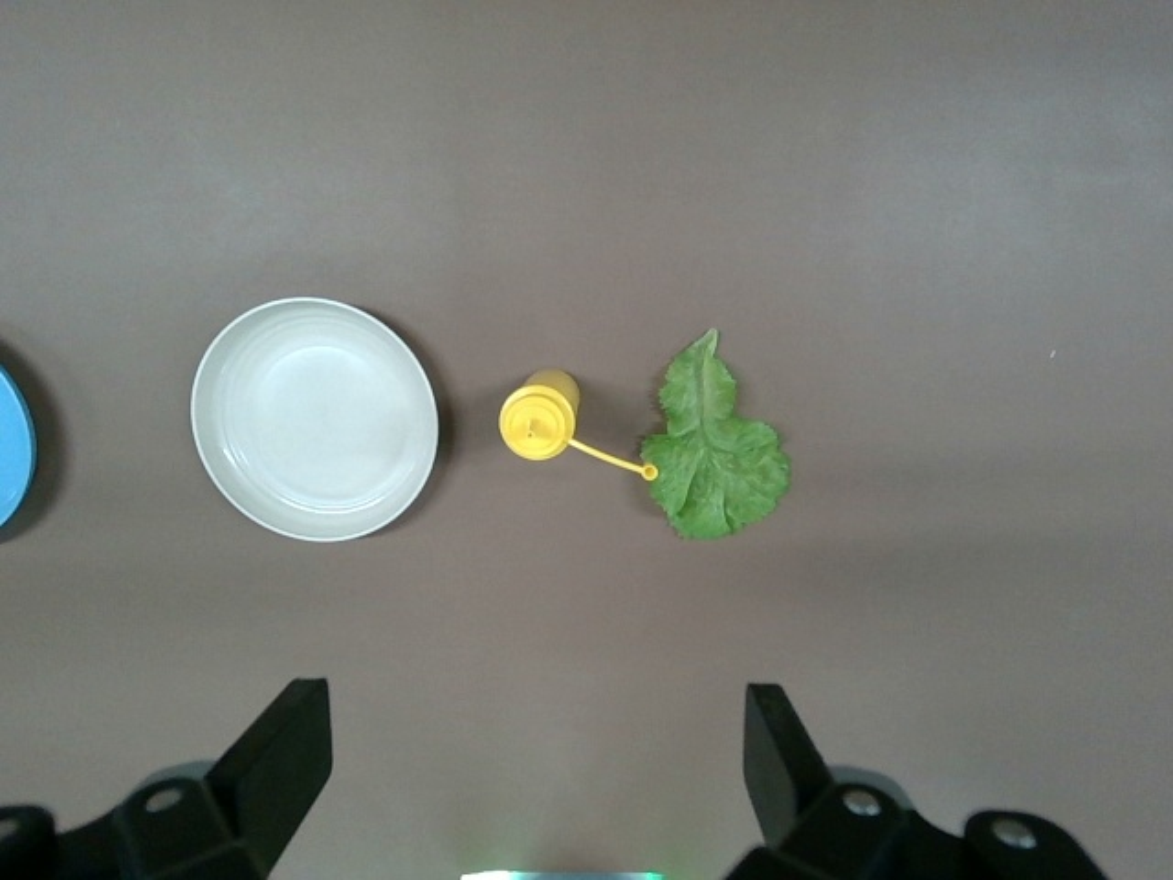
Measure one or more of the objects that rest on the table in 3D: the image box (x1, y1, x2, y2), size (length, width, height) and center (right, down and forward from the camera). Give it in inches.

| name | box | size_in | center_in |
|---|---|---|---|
| yellow plastic cup | [499, 368, 658, 480] | [3.8, 1.9, 6.5] | [-0.1, -0.9, 19.8] |
| green leaf | [641, 330, 790, 539] | [5.9, 4.3, 0.8] | [3.8, 0.2, 22.8] |
| white plate | [191, 299, 438, 541] | [7.6, 7.5, 0.8] | [-8.7, -0.6, 22.8] |

